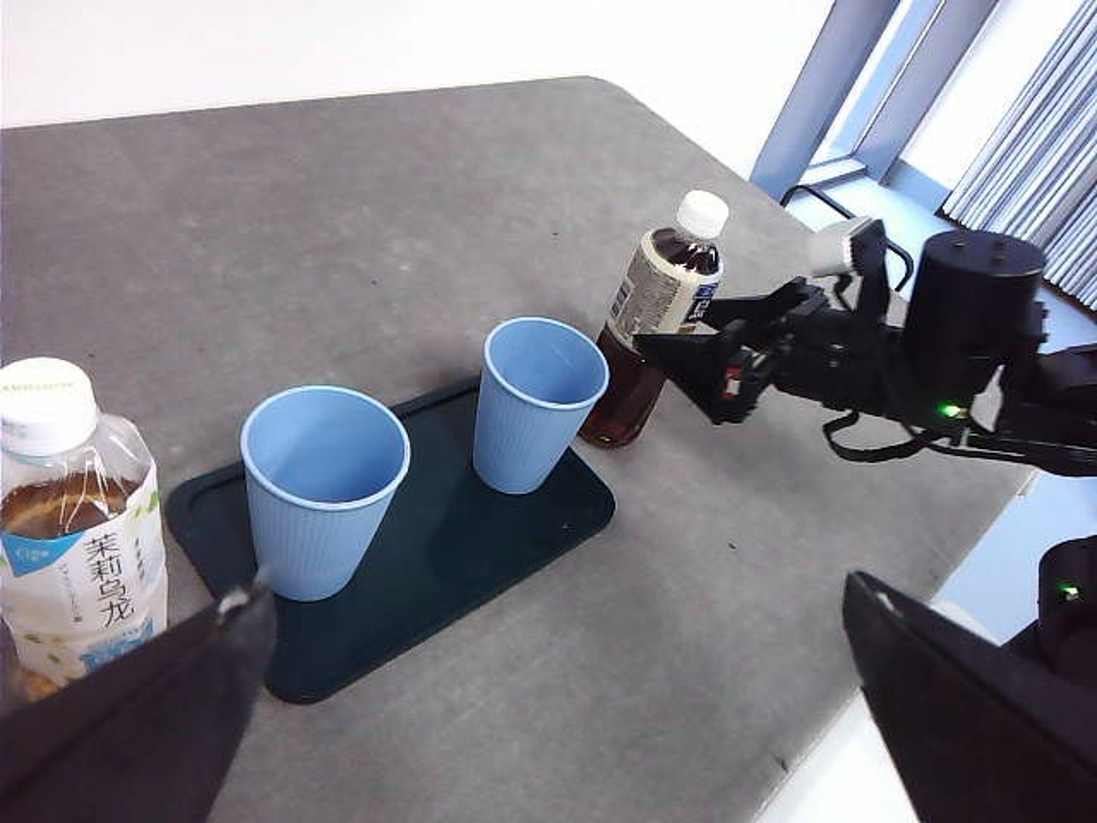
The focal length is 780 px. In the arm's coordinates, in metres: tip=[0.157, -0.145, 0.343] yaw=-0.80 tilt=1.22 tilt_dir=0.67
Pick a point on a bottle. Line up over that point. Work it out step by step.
Bottle: at (672, 278)
Going straight down, the gripper lands: below the image
Offset right in the image ≈ 0.115 m
Offset up in the image ≈ 0.375 m
Image right, in the arm's axes = (cos(yaw), sin(yaw)) = (cos(-0.80), sin(-0.80)) = (0.697, -0.717)
Image up, in the arm's axes = (-sin(yaw), cos(yaw)) = (0.717, 0.697)
Move = offset right · image right + offset up · image up = 0.115 · (0.697, -0.717) + 0.375 · (0.717, 0.697) = (0.349, 0.179) m
Goal = tip + move = (0.157, -0.145) + (0.349, 0.179) = (0.506, 0.034) m
Distance to move = √(0.349² + 0.179²) = 0.392 m
Already lined up (within 0.02 m)? 0.392 ≥ 0.02, so no
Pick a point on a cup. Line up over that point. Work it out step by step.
Cup: at (326, 450)
Going straight down, the gripper lands: below the image
Offset right in the image ≈ -0.079 m
Offset up in the image ≈ 0.250 m
Image right, in the arm's axes = (cos(yaw), sin(yaw)) = (cos(-0.80), sin(-0.80)) = (0.697, -0.717)
Image up, in the arm's axes = (-sin(yaw), cos(yaw)) = (0.717, 0.697)
Move = offset right · image right + offset up · image up = -0.079 · (0.697, -0.717) + 0.250 · (0.717, 0.697) = (0.124, 0.231) m
Goal = tip + move = (0.157, -0.145) + (0.124, 0.231) = (0.281, 0.086) m
Distance to move = √(0.124² + 0.231²) = 0.262 m
Already lined up (within 0.02 m)? 0.262 ≥ 0.02, so no
